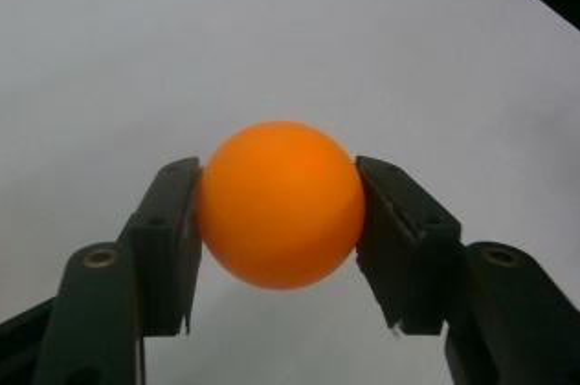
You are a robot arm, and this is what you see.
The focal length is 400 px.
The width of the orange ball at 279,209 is four centimetres.
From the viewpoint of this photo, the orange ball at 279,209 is eight centimetres away.
